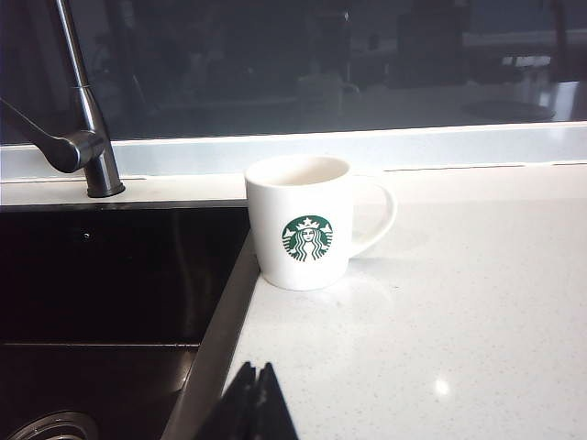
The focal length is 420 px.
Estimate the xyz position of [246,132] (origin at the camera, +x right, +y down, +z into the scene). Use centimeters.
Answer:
(-7.6, -12.5, 60.5)

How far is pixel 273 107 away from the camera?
0.59 metres

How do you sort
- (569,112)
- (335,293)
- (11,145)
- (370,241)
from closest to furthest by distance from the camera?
(335,293), (370,241), (569,112), (11,145)

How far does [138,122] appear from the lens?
610 mm

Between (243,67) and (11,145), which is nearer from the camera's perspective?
(243,67)

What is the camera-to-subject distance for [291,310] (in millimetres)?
307

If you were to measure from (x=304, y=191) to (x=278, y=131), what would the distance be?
13.08 inches

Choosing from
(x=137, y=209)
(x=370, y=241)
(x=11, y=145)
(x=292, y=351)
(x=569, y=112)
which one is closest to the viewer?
(x=292, y=351)

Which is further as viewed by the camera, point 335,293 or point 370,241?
point 370,241

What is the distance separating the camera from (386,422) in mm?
217

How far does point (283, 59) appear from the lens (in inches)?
22.14

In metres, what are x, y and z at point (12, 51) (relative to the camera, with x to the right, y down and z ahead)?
(-0.400, -0.233, 0.581)

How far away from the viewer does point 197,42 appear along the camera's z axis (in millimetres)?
560

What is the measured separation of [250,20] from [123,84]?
0.20m

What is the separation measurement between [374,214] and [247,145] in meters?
0.23

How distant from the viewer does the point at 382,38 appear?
1.786ft

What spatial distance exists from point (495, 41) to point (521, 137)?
130 mm

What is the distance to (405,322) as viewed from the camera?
286 millimetres

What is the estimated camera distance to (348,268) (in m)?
0.36

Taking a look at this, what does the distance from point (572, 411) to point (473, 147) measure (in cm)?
42.3

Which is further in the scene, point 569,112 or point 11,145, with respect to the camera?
point 11,145

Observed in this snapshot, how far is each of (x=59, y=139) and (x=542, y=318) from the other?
0.51 meters

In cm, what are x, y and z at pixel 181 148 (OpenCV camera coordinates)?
(-17.0, -10.1, 60.5)
